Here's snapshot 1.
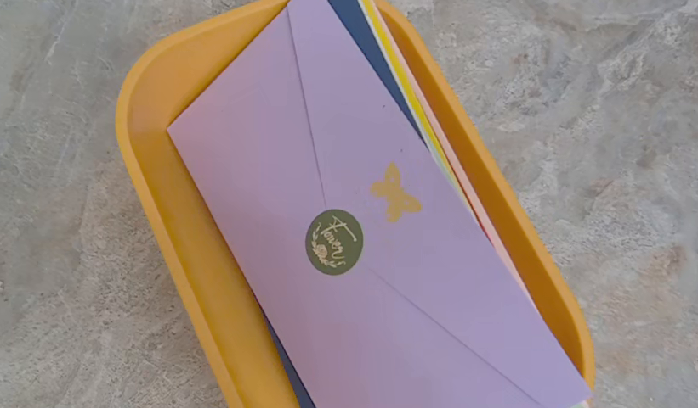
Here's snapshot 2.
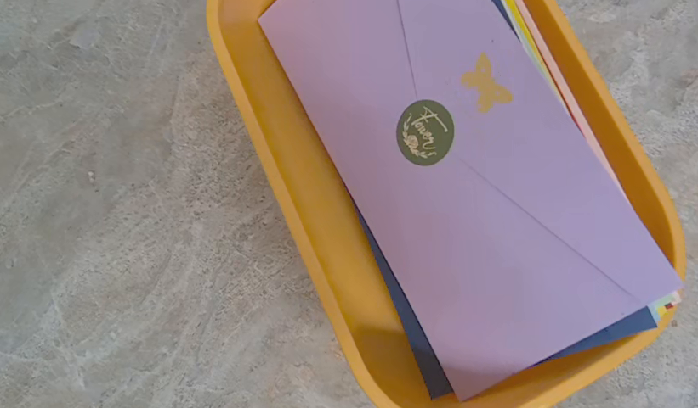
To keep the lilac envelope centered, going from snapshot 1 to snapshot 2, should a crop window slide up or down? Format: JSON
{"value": "up"}
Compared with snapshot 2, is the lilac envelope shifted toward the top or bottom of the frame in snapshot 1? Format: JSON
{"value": "bottom"}
